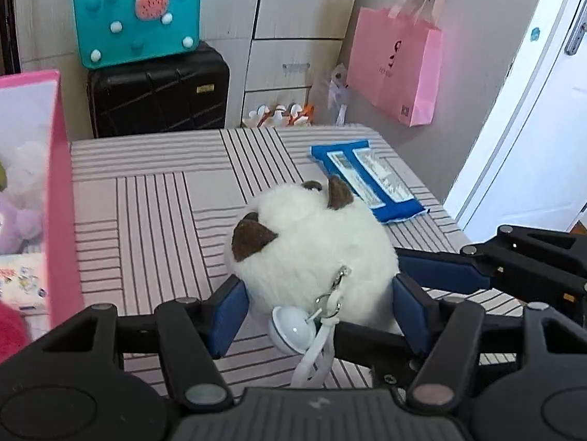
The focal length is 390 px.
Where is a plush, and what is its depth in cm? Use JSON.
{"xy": [295, 236], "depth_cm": 15.1}
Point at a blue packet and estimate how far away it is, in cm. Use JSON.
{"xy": [353, 161], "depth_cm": 44.0}
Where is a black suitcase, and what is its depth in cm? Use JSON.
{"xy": [175, 93], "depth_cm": 85.8}
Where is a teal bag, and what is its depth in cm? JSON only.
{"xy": [137, 11], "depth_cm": 70.3}
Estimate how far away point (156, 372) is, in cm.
22.6
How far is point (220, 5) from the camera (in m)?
0.988
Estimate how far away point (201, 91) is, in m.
0.898
